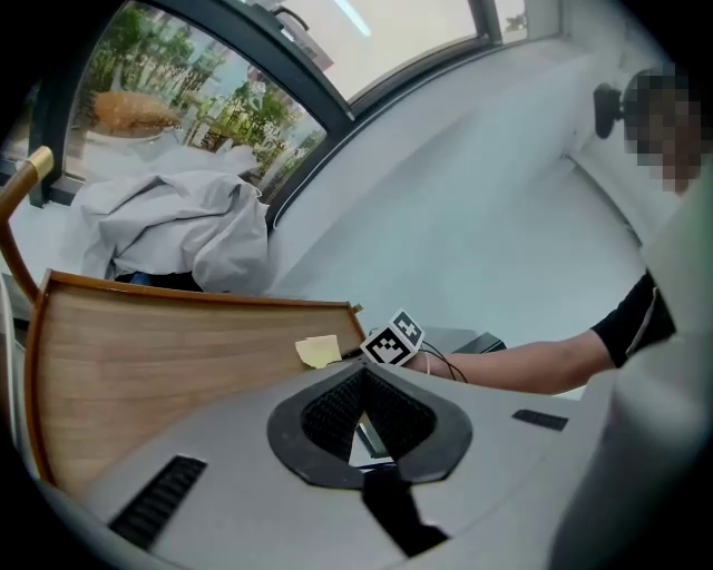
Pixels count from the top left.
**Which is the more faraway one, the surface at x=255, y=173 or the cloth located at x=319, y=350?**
surface at x=255, y=173

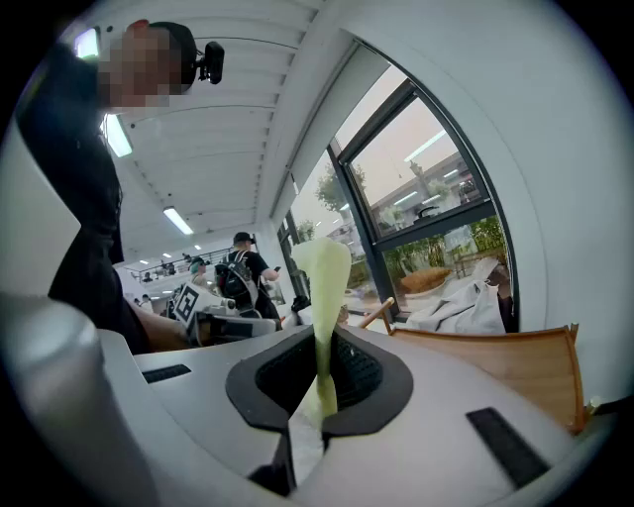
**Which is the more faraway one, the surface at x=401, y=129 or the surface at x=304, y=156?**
surface at x=304, y=156

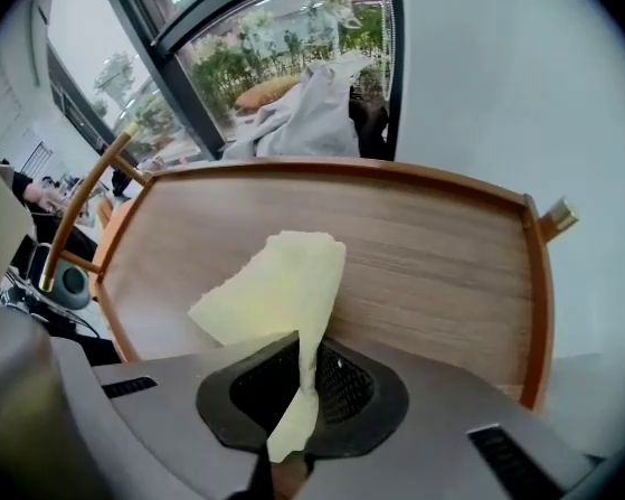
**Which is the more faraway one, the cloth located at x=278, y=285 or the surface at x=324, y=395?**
cloth located at x=278, y=285

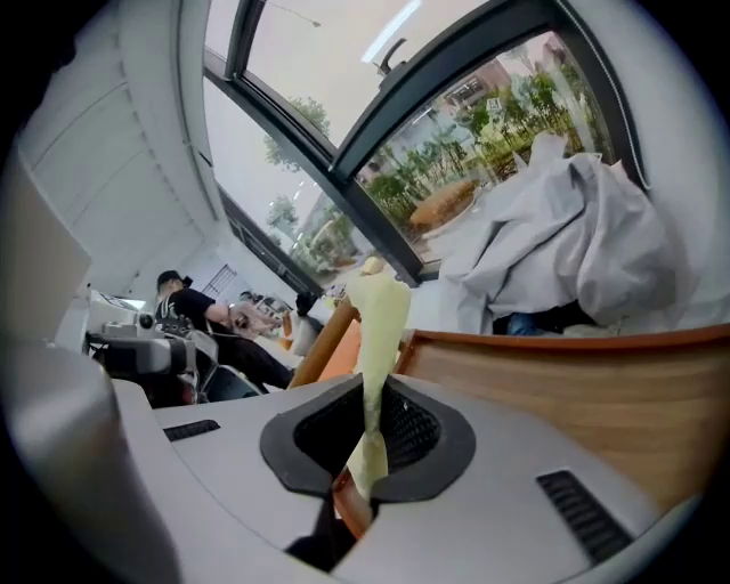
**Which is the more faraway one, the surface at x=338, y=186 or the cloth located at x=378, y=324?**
surface at x=338, y=186

